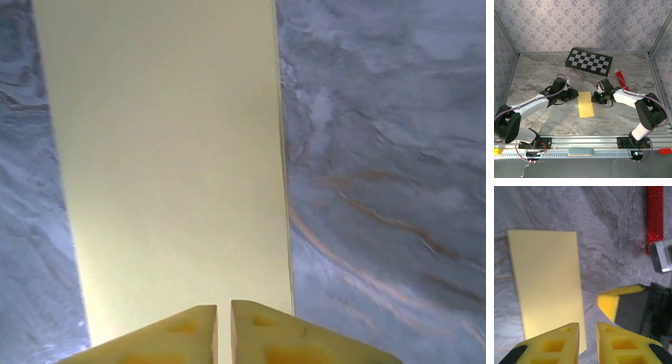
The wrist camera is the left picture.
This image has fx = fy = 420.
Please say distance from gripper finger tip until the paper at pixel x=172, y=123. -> 2.6 inches away.
